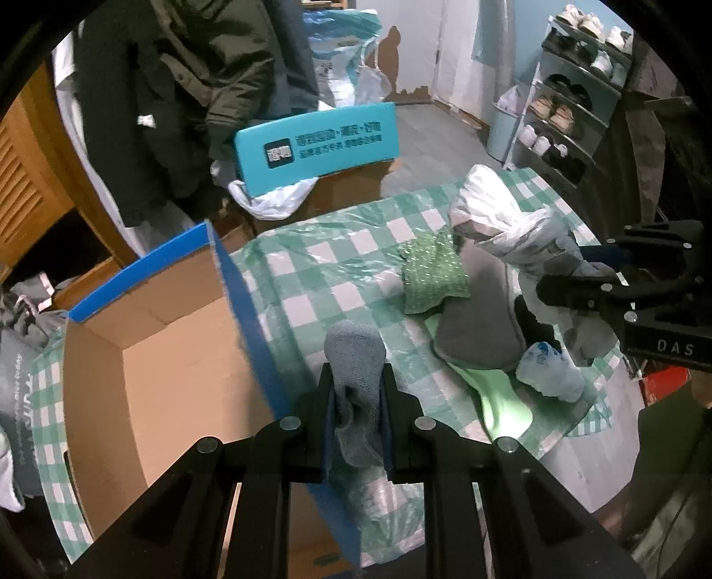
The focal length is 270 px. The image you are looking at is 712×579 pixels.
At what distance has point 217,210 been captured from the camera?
742 mm

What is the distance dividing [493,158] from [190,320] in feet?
4.847

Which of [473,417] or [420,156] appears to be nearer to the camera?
[473,417]

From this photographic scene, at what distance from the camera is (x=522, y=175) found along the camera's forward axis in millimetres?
438

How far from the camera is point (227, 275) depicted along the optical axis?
0.204 metres

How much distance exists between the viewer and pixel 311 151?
0.464 metres

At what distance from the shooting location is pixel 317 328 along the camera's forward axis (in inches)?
11.23

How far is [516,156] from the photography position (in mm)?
1026

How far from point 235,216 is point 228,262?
1.803ft

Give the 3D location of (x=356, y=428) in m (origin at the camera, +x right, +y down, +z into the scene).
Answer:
(0.001, 0.054, 0.106)

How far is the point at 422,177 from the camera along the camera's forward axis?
1.023 metres

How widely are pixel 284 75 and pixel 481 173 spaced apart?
486mm

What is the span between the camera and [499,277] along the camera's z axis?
29.3cm

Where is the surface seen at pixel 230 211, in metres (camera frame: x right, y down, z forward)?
(-0.371, -0.266, 0.725)

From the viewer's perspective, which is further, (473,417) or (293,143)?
(293,143)

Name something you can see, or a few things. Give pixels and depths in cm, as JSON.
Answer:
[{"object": "grey sock", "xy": [356, 352], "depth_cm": 10.8}]

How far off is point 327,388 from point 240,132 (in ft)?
1.563

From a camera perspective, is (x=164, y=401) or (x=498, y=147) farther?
(x=498, y=147)
